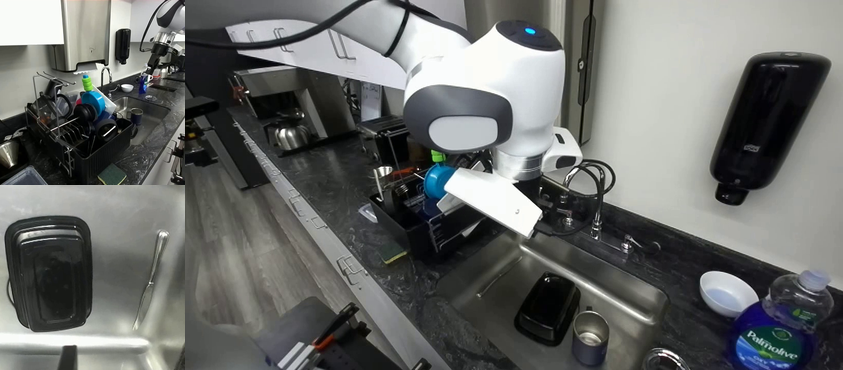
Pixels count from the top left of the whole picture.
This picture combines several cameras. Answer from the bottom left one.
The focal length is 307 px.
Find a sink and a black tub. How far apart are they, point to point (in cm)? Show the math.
Sink: at (118, 272), depth ≈ 60.5 cm
Black tub: at (53, 280), depth ≈ 52.7 cm
Gap in the image plane ≈ 11.7 cm
Depth gap = 60.5 - 52.7 = 7.8 cm
Total distance = √(gap in the image plane² + depth gap²) = √(11.7² + 7.8²) = 14.1 cm
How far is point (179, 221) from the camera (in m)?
0.564
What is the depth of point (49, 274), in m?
0.519
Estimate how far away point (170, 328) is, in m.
0.662
